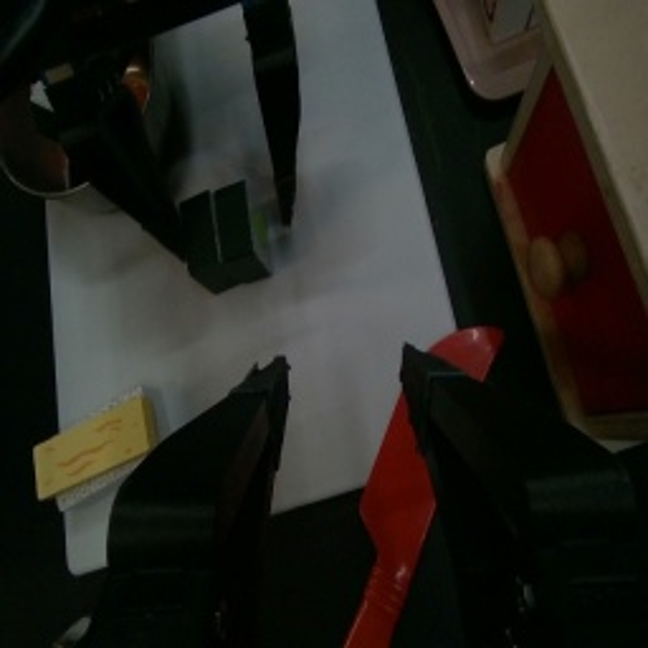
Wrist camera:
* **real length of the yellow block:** 0.077 metres.
